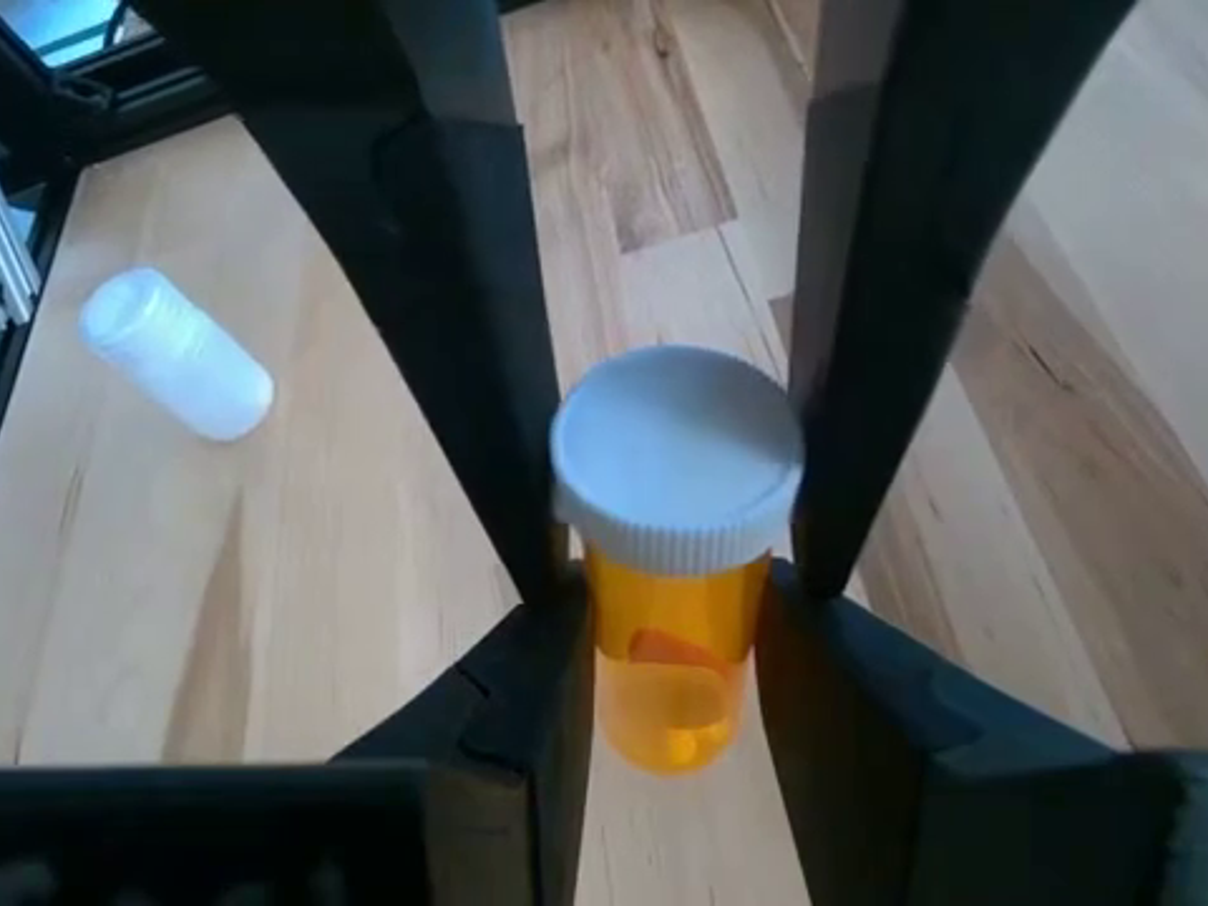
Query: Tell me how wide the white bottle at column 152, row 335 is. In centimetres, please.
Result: That'd be about 3.1 centimetres.
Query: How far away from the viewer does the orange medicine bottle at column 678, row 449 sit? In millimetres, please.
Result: Somewhere near 79 millimetres.
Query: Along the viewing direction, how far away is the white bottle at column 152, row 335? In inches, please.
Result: It's 10.1 inches away.
